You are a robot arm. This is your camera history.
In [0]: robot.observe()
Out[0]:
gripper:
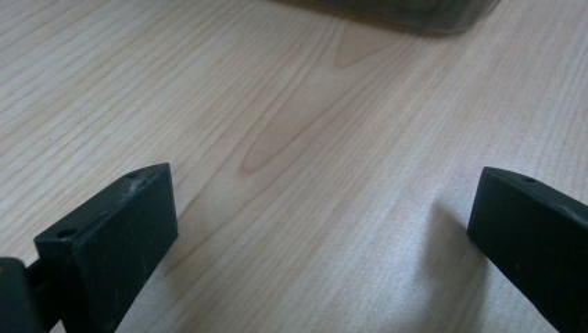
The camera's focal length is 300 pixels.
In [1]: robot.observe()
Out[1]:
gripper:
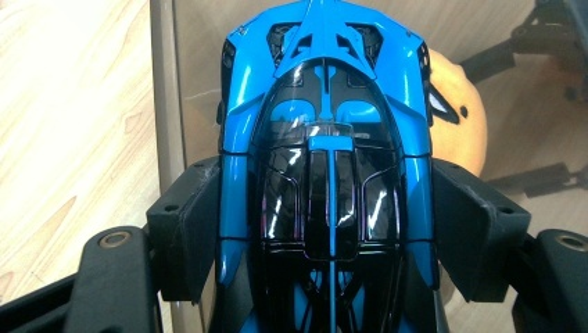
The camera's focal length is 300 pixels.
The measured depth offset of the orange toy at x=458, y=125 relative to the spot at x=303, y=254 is eight centimetres.
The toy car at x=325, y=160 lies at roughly eight centimetres from the camera.
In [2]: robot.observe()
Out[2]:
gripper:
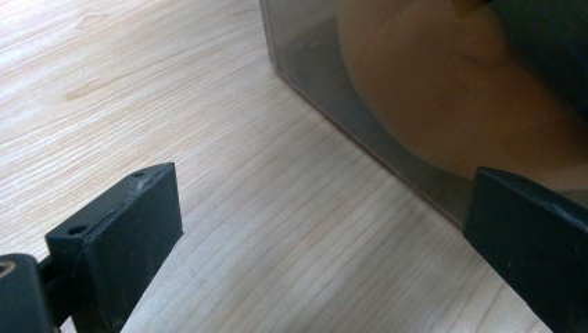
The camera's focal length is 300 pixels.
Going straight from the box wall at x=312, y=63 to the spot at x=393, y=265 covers ten centimetres.
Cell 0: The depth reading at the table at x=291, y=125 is eleven centimetres.
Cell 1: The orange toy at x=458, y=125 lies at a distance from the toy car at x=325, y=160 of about twelve centimetres.
